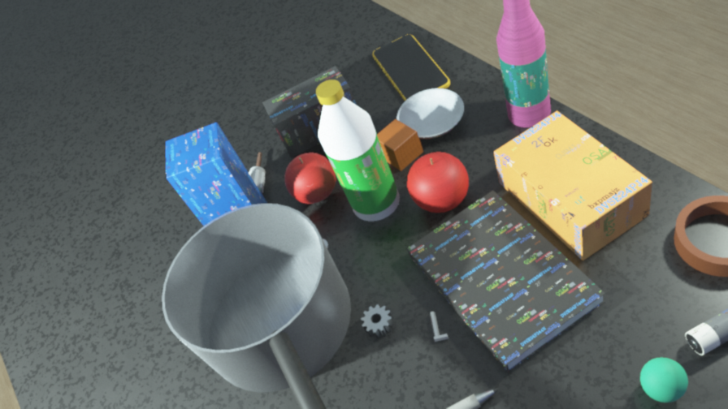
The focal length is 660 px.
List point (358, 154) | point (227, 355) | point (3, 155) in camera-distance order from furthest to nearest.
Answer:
point (3, 155) > point (358, 154) > point (227, 355)

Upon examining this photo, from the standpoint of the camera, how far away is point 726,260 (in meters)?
0.70

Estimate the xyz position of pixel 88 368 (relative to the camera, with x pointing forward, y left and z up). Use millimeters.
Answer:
(880, 368, -219)

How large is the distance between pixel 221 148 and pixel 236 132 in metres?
0.28

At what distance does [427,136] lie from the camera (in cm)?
93.9

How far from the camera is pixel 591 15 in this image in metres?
2.41

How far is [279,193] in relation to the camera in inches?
38.69

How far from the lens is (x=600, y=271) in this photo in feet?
2.50

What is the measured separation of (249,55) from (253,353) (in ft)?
2.26

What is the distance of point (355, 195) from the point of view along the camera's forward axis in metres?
0.86

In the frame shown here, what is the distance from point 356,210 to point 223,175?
0.614 ft

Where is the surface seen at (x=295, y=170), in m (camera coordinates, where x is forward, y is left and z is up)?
(0.909, 0.095, 0.047)

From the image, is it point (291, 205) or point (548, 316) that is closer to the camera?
point (548, 316)

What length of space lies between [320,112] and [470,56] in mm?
266

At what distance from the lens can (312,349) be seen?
2.462 feet

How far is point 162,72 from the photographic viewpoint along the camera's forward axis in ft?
4.17

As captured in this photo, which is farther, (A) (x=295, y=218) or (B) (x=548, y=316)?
(A) (x=295, y=218)
